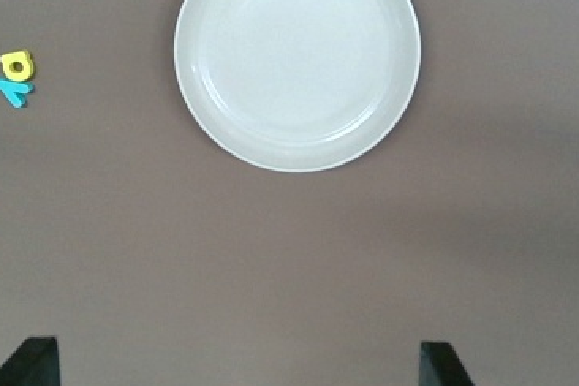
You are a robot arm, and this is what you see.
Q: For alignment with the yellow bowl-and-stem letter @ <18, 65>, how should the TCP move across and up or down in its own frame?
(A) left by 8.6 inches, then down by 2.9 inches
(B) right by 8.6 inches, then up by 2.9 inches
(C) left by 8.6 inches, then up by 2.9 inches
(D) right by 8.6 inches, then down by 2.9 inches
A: C
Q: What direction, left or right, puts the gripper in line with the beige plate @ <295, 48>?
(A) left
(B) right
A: B
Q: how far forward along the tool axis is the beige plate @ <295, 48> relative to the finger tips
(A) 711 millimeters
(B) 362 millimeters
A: B
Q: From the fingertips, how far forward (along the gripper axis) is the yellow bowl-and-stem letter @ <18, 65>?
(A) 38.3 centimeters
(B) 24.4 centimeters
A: A
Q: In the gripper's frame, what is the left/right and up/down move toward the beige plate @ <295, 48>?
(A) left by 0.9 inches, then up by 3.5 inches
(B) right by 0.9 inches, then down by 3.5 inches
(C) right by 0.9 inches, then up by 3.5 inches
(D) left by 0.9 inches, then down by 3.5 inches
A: C
